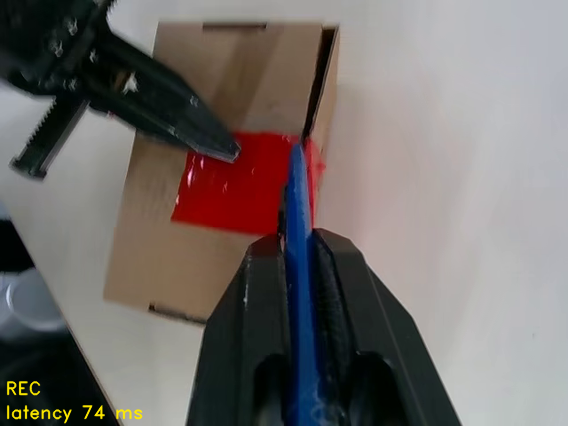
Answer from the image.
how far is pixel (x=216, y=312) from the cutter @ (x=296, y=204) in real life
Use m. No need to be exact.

0.04 metres.

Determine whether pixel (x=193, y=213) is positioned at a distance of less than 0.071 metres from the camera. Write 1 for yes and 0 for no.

0

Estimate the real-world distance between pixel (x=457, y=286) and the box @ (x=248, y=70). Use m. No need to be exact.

0.16 metres.

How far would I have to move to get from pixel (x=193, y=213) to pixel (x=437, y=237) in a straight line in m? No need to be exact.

0.13 metres.

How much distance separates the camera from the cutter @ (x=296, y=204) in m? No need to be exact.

0.09 metres.

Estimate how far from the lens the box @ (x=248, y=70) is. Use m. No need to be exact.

0.15 metres.

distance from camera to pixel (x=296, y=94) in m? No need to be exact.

0.15 metres.

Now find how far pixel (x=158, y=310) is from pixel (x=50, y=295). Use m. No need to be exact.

0.16 metres.

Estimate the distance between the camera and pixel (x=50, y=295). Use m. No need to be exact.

0.26 metres.

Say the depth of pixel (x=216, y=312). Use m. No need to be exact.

0.06 metres.

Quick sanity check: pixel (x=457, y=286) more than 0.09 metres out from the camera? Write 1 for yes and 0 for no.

1

